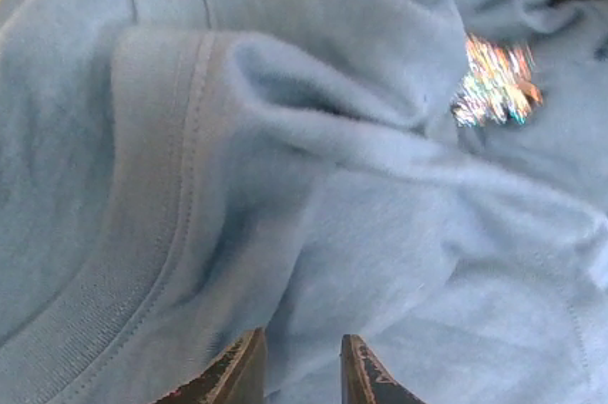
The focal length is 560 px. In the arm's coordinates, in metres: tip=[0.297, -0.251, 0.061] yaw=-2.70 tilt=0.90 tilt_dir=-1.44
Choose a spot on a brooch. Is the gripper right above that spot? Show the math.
Brooch: at (499, 93)
Going straight down, the gripper lands at: (282, 337)
Error right in the image: about 0.070 m
Error up in the image: about 0.078 m
Image right, in the arm's axes = (cos(yaw), sin(yaw)) = (cos(-2.70), sin(-2.70)) = (-0.904, -0.427)
Image up, in the arm's axes = (-sin(yaw), cos(yaw)) = (0.427, -0.904)
Move = error right * image right + error up * image up = 0.070 * (-0.904, -0.427) + 0.078 * (0.427, -0.904) = (-0.030, -0.100) m
Target = tip + move = (0.297, -0.251) + (-0.030, -0.100) = (0.267, -0.351) m
Length of the move = sqrt((-0.030)^2 + (-0.100)^2) = 0.104 m
Lined up (within 0.02 m)? 0.104 >= 0.02, so no
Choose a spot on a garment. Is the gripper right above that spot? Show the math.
Garment: at (194, 142)
Going straight down, the gripper lands at: (282, 337)
Error right in the image: about -0.027 m
Error up in the image: about 0.054 m
Image right, in the arm's axes = (cos(yaw), sin(yaw)) = (cos(-2.70), sin(-2.70)) = (-0.904, -0.427)
Image up, in the arm's axes = (-sin(yaw), cos(yaw)) = (0.427, -0.904)
Move = error right * image right + error up * image up = -0.027 * (-0.904, -0.427) + 0.054 * (0.427, -0.904) = (0.047, -0.037) m
Target = tip + move = (0.297, -0.251) + (0.047, -0.037) = (0.344, -0.288) m
Length of the move = sqrt(0.047^2 + (-0.037)^2) = 0.060 m
Lined up (within 0.02 m)? 0.060 >= 0.02, so no
